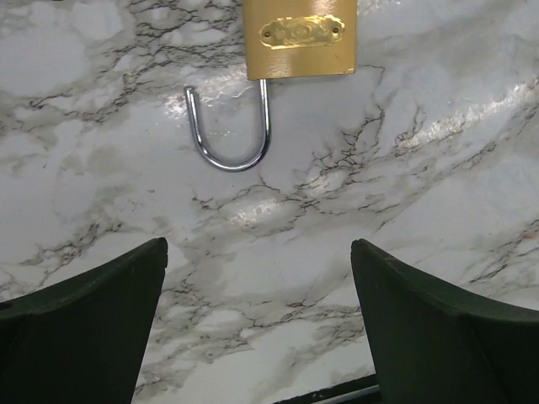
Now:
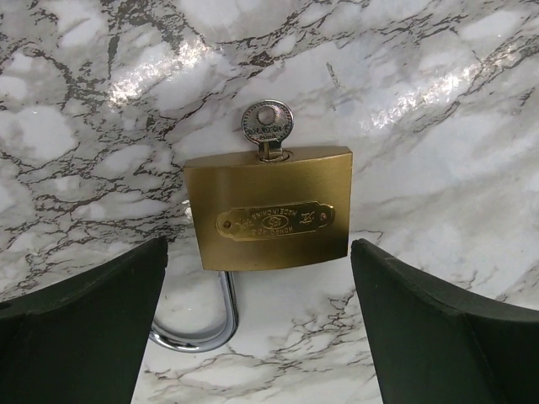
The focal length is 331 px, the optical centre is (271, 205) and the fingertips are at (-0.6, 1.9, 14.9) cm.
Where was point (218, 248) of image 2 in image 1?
[259, 57]
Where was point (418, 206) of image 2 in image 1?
[412, 45]
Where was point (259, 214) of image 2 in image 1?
[290, 25]
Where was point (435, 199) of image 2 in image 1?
[425, 38]
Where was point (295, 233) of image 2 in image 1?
[316, 44]
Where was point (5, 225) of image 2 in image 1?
[114, 48]
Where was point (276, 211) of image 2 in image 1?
[302, 23]
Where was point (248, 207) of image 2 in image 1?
[282, 18]
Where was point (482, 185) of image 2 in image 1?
[464, 27]
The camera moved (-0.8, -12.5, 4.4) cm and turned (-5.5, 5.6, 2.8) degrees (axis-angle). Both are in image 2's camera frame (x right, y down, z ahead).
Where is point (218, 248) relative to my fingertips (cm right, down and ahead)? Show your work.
Match in image 1: (259, 57)
Lens distortion: small
Corrected for the turn = (259, 57) rotated by (5.5, -5.6, -2.8) degrees = (216, 17)
Disparity in y = 17 - 248 = -231 px
Pixels from centre = 17 - 205 = -188 px
Depth = (focal length × move down - pixels from centre × move ahead) / disparity = (331 × (-12.5) - (-188) × 4.4) / (-231) = (-4137.5 - (-827.2)) / (-231) = -3310.3 / (-231) = 14.3 cm
Right of the camera = (x - centre x) × depth / focal length = (218 - 271) × 14.3 / 331 = -2.3 cm
Down from the camera = (y - centre y) × depth / focal length = (248 - 205) × 14.3 / 331 = 1.9 cm
From the fingertips = (right, down, depth) - fingertips = (-2.3, 1.9, 14.3) - (-0.6, 1.9, 14.9) = (-1.7, 0.0, -0.6) cm
Would closing now pinch that exact spot? yes
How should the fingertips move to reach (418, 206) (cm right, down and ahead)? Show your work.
Match in image 1: (412, 45)
Lens distortion: small
Corrected for the turn = (412, 45) rotated by (5.5, -5.6, -2.8) degrees = (373, 4)
Disparity in y = 4 - 206 = -202 px
Pixels from centre = 4 - 205 = -201 px
Depth = (focal length × move down - pixels from centre × move ahead) / disparity = (331 × (-12.5) - (-201) × 4.4) / (-202) = (-4137.5 - (-884.4)) / (-202) = -3253.1 / (-202) = 16.1 cm
Right of the camera = (x - centre x) × depth / focal length = (418 - 271) × 16.1 / 331 = 7.2 cm
Down from the camera = (y - centre y) × depth / focal length = (206 - 205) × 16.1 / 331 = 0.0 cm
From the fingertips = (right, down, depth) - fingertips = (7.2, 0.0, 16.1) - (-0.6, 1.9, 14.9) = (7.8, -1.9, 1.2) cm
Would closing now pinch that exact spot? no
